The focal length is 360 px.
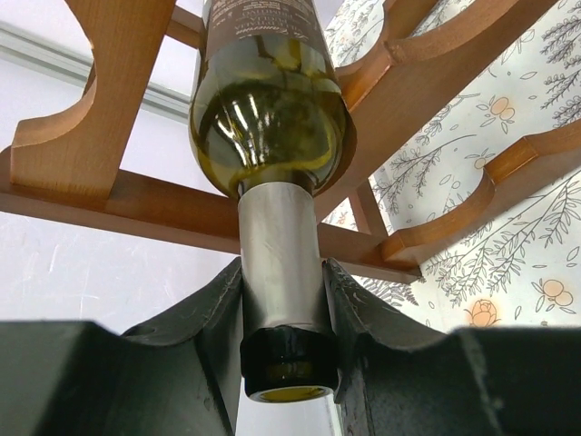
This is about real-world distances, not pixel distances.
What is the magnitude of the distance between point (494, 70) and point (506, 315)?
0.583ft

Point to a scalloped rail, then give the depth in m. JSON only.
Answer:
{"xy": [89, 156], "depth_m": 0.143}

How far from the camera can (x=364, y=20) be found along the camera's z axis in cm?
42.3

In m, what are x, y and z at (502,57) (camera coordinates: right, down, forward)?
(0.155, -0.121, 0.258)

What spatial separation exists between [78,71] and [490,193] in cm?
50.4

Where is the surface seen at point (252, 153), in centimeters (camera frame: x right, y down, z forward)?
(-1.5, -2.6, 13.6)

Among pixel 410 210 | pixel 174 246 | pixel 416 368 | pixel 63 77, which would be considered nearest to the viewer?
pixel 416 368

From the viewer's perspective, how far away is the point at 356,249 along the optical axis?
25.1 centimetres

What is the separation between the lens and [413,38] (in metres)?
0.134

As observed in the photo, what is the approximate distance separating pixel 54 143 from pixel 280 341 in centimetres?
11.4

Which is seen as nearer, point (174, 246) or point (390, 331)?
point (390, 331)

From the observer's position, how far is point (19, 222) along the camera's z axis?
1.109ft

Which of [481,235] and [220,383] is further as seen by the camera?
[481,235]

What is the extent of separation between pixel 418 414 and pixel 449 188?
0.250 m

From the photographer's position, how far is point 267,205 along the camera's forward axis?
0.129 m

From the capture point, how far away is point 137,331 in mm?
73

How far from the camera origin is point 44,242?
13.41 inches

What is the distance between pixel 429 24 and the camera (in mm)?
326
